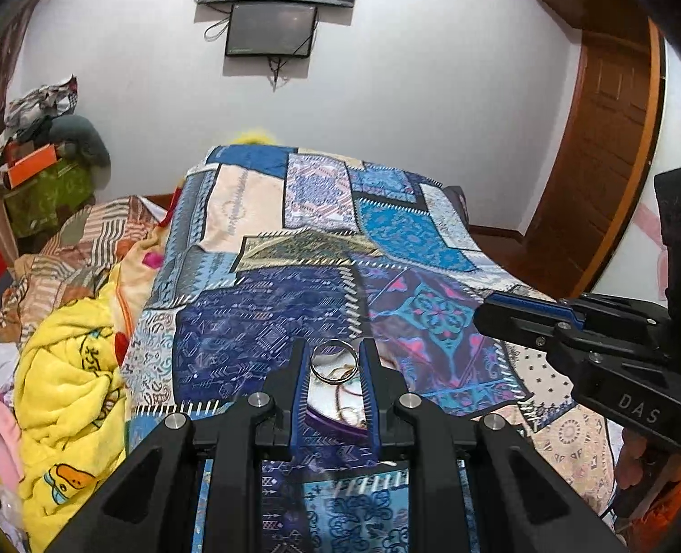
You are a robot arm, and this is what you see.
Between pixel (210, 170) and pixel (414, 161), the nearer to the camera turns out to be pixel (210, 170).
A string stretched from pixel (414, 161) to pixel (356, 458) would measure 160 centimeters.
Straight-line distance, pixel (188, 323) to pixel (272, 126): 127 centimeters.
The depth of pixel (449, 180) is 162 centimeters.
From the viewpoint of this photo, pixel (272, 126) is 122 centimeters away.
